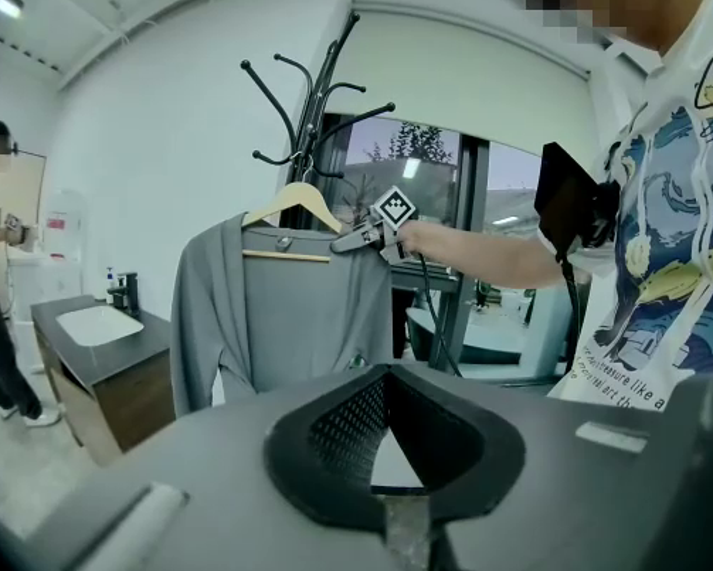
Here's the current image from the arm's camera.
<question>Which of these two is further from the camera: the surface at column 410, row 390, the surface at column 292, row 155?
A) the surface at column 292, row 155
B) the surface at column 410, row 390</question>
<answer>A</answer>
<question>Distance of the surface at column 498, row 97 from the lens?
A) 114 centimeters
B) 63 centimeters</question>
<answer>B</answer>
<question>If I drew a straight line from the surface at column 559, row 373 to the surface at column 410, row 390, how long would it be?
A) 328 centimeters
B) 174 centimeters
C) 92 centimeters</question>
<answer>B</answer>
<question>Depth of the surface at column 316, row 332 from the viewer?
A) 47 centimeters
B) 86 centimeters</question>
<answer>A</answer>
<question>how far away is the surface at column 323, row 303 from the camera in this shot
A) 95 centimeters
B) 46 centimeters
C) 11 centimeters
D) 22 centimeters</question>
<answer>B</answer>
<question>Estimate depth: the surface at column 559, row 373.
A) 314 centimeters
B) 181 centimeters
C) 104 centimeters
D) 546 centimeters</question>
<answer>C</answer>
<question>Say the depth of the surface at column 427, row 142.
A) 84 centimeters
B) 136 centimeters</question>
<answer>A</answer>
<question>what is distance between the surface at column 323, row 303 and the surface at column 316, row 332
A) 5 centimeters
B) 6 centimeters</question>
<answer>B</answer>
